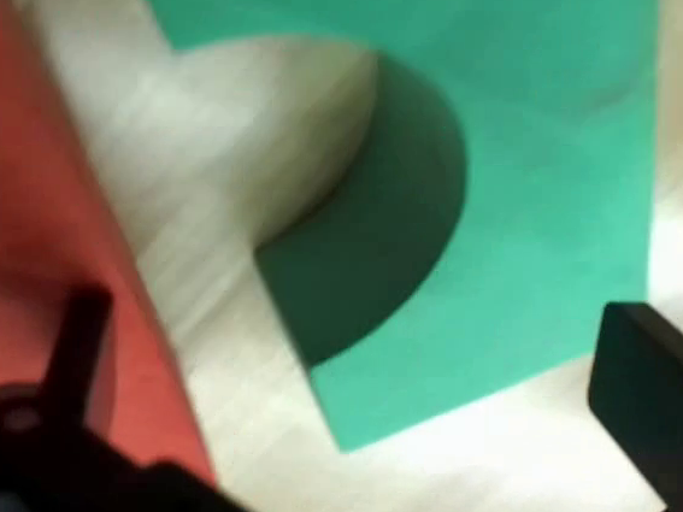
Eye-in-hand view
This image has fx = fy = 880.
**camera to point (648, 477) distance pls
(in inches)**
About 6.0 inches

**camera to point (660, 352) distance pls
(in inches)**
About 5.9 inches

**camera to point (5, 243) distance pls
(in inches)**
About 5.4 inches

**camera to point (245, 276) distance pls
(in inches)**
About 8.3 inches

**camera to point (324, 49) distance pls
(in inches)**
About 7.0 inches

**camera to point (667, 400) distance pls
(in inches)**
About 5.8 inches

